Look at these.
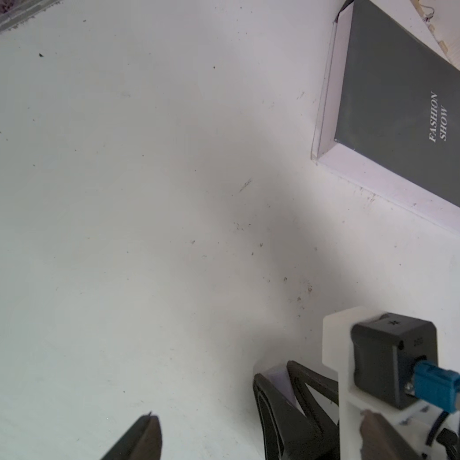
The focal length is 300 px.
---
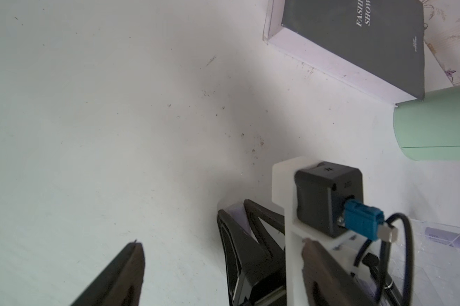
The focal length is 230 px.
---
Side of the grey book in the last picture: right.
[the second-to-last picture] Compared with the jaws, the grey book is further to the right in the image.
